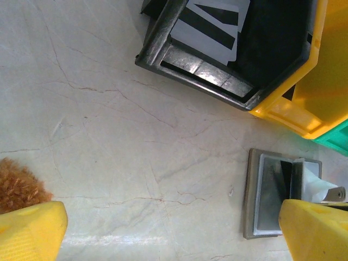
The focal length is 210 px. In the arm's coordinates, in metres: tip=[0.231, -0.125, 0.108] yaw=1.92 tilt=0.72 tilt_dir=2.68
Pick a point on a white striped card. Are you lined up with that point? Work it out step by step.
White striped card: pixel (212, 22)
Where the gripper would land if lowered straight down: (110, 176)
Gap right in the picture: about 0.091 m
Gap up in the picture: about 0.140 m
Picture right, in the arm's axes = (cos(yaw), sin(yaw)) = (cos(1.92), sin(1.92)) = (-0.342, 0.940)
Picture up, in the arm's axes = (-sin(yaw), cos(yaw)) = (-0.940, -0.342)
Move = gap right * picture right + gap up * picture up = 0.091 * (-0.342, 0.940) + 0.140 * (-0.940, -0.342) = (-0.163, 0.038) m
Target = tip + move = (0.231, -0.125) + (-0.163, 0.038) = (0.068, -0.087) m
Length of the move = sqrt((-0.163)^2 + 0.038^2) = 0.167 m
Lined up (within 0.02 m)? 0.167 >= 0.02, so no
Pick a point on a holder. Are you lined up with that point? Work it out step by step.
Holder: pixel (266, 196)
Where the gripper would land if lowered straight down: (110, 176)
Gap right in the picture: about 0.186 m
Gap up in the picture: about -0.042 m
Picture right, in the arm's axes = (cos(yaw), sin(yaw)) = (cos(1.92), sin(1.92)) = (-0.342, 0.940)
Picture up, in the arm's axes = (-sin(yaw), cos(yaw)) = (-0.940, -0.342)
Move = gap right * picture right + gap up * picture up = 0.186 * (-0.342, 0.940) + (-0.042) * (-0.940, -0.342) = (-0.024, 0.189) m
Target = tip + move = (0.231, -0.125) + (-0.024, 0.189) = (0.207, 0.064) m
Length of the move = sqrt((-0.024)^2 + 0.189^2) = 0.191 m
Lined up (within 0.02 m)? 0.191 >= 0.02, so no
